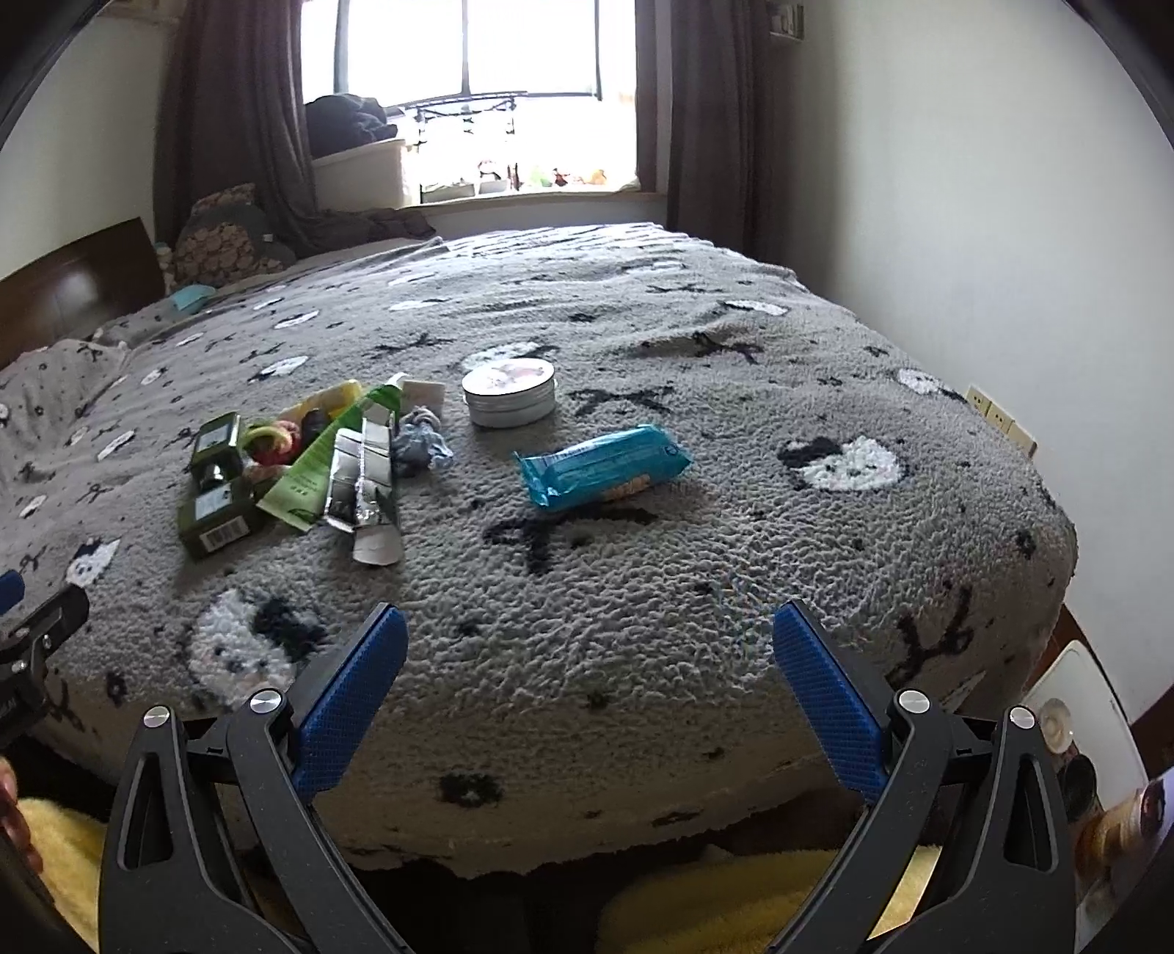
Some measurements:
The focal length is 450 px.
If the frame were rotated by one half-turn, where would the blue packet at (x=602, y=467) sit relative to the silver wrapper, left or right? left
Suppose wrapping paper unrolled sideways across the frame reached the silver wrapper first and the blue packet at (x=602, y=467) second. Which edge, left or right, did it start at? left
